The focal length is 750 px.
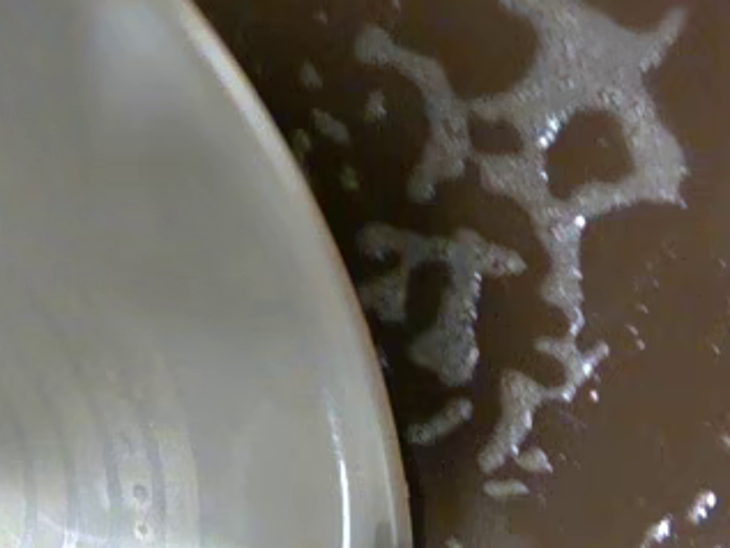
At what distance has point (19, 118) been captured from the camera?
9.2 cm

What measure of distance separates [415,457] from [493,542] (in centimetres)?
1.5

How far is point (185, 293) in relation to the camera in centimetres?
9.1

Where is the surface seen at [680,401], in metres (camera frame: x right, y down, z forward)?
(0.036, 0.015, 0.084)

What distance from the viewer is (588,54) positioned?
78mm

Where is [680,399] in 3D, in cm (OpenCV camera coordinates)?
(3.6, 1.4, 8.4)

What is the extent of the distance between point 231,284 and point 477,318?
2.9 cm

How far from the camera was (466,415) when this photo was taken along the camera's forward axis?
0.299 ft

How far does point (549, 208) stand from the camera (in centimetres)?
8.3

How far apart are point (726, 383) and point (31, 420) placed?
89mm

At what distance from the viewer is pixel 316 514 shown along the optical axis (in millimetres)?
92

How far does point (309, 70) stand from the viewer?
0.087 metres

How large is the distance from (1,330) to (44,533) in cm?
3.0

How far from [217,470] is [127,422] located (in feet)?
0.045

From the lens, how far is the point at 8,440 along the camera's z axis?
0.345 ft

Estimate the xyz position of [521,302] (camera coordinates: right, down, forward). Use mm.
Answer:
(18, 3, 86)

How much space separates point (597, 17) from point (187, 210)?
0.050 meters

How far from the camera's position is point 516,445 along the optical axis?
0.090 meters
